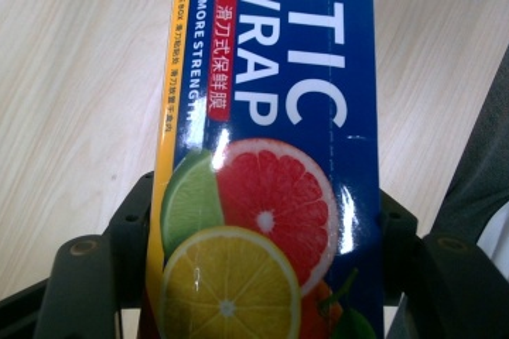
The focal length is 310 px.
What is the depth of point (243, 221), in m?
0.071
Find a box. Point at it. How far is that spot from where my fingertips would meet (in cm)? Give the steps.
Where the fingertips would meet: pixel (245, 190), depth ≈ 11.4 cm
Box: pixel (263, 260), depth ≈ 7.0 cm
Ahead = object depth − fingertip depth = 7.0 − 11.4 = -4.4 cm
Right of the fingertips ≈ 0.1 cm
Down from the fingertips ≈ 1.3 cm
Straight-line distance = √(ahead² + right² + down²) = √((-4.4)² + 0.1² + 1.3²) = 4.6 cm
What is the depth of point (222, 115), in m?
0.077
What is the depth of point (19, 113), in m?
0.208
